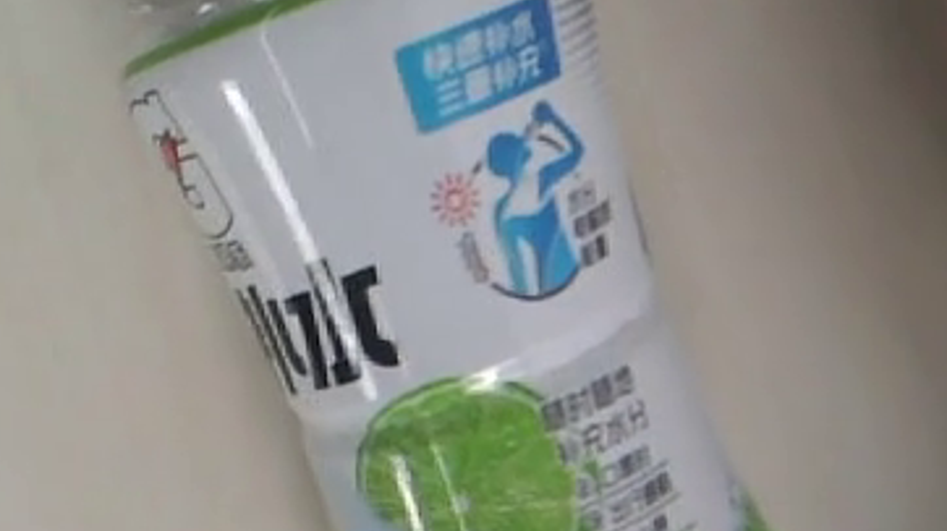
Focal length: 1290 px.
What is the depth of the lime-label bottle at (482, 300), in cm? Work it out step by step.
Real size ≈ 5.6 cm
Edge pixels: (272, 371), (644, 246)
Apparent size = sqrt((644 - 272)^2 + (371 - 246)^2) = 392 px
Distance = focal length * real size / apparent size = 1290 * 5.6 / 392 = 18.4 cm
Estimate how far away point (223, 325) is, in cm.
22.9
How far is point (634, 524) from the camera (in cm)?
17.8
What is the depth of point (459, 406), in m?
0.174
